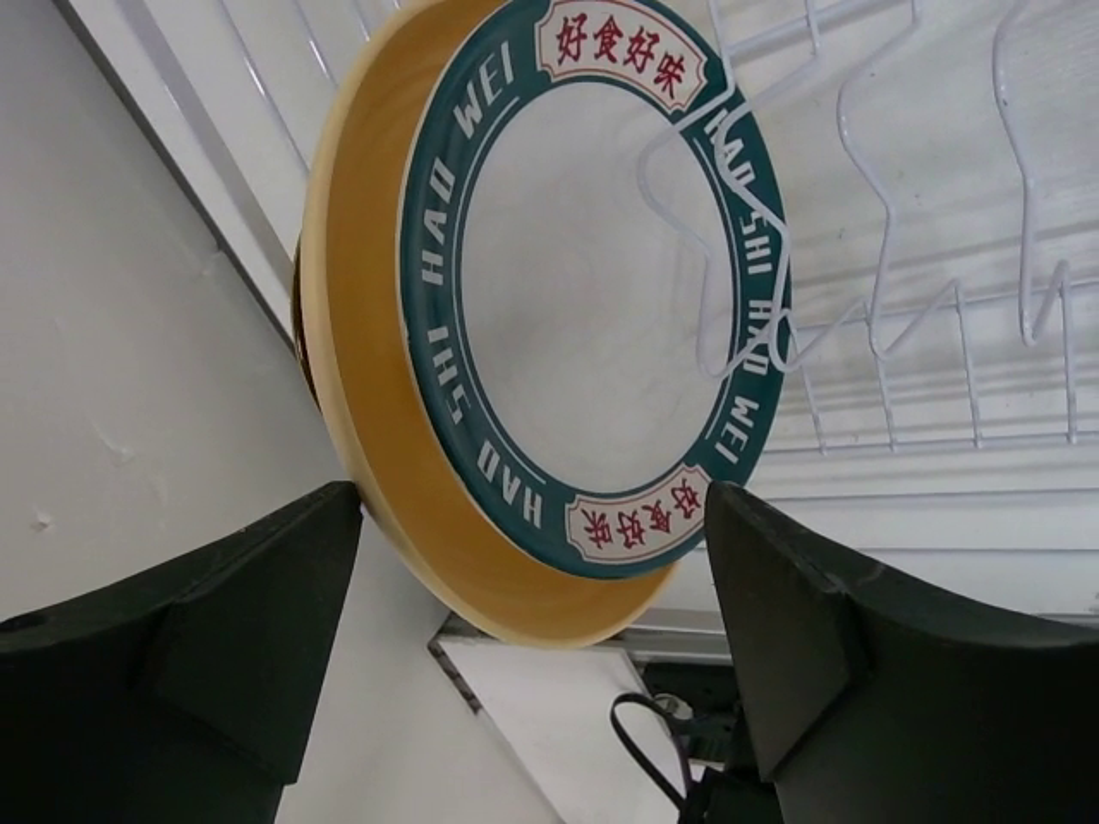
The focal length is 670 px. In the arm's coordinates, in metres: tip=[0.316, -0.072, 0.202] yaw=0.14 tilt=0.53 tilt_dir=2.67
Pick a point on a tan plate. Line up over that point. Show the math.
Tan plate: at (524, 601)
Spot straight below the gripper: (690, 287)
Gap right in the image: about -0.007 m
Gap up in the image: about -0.047 m
Image right, in the arm's axes = (cos(yaw), sin(yaw)) = (cos(0.14), sin(0.14)) = (0.990, 0.140)
Image up, in the arm's axes = (-sin(yaw), cos(yaw)) = (-0.140, 0.990)
Move = gap right * image right + gap up * image up = -0.007 * (0.990, 0.140) + (-0.047) * (-0.140, 0.990) = (0.000, -0.048) m
Goal = tip + move = (0.316, -0.072) + (0.000, -0.048) = (0.316, -0.120) m
Distance to move = sqrt(0.000^2 + (-0.048)^2) = 0.048 m
Lined up to begin with (within 0.02 m)? 0.048 >= 0.02, so no
